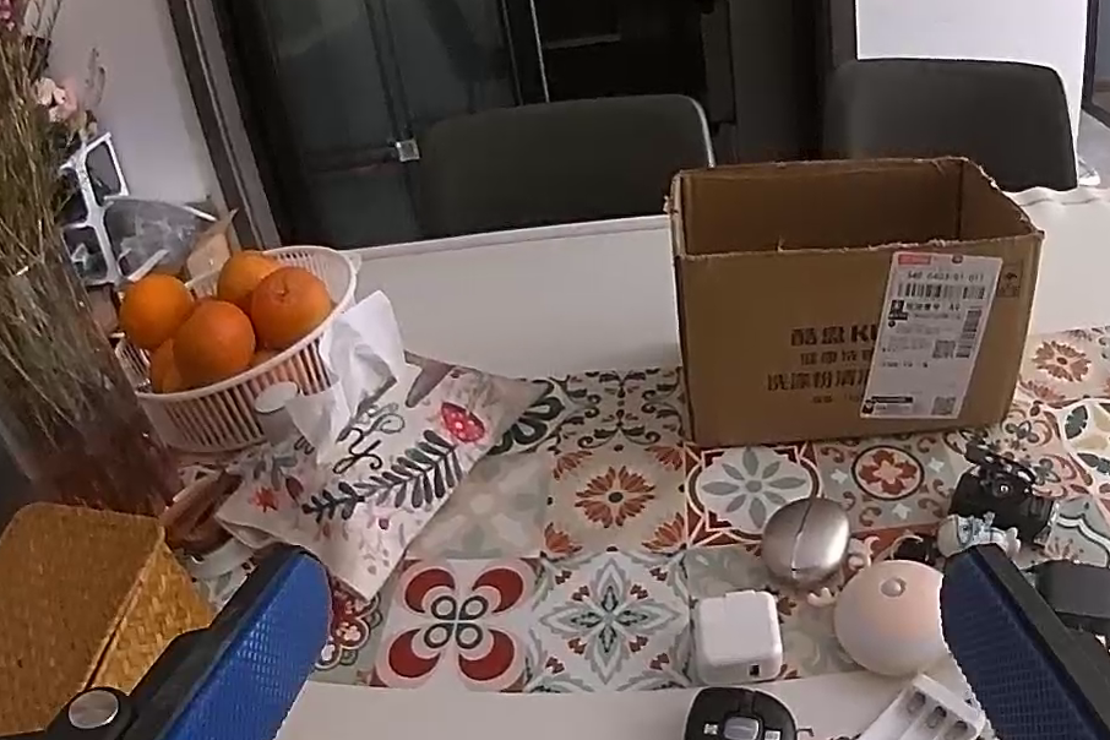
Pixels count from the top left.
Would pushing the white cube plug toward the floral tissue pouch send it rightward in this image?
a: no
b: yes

a

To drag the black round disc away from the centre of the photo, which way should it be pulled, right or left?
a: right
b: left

a

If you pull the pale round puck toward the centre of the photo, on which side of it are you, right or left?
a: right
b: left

b

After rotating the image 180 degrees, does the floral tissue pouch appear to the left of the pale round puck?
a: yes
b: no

b

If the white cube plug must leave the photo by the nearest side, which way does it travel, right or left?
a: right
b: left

a

